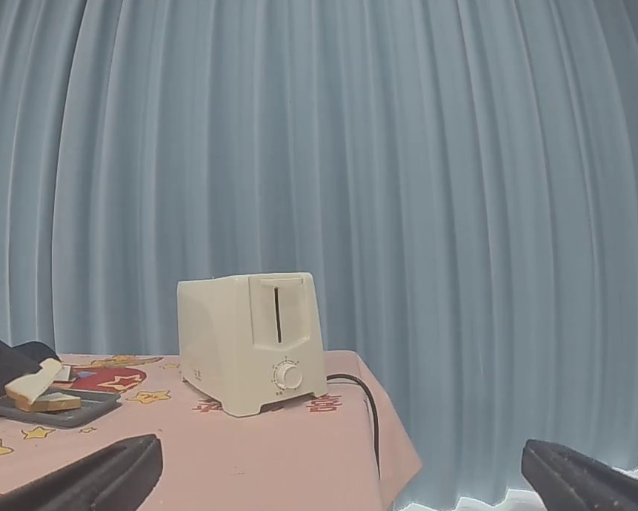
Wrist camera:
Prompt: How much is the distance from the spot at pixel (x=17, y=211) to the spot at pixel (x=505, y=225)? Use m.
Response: 1.907

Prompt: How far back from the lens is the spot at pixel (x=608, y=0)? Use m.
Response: 1.261

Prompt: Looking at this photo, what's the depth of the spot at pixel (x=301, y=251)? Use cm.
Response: 131.2

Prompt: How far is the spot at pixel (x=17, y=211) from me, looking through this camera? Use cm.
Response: 136.6

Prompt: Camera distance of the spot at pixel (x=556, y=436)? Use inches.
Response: 47.2

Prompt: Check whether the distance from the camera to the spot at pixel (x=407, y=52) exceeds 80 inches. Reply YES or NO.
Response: NO.

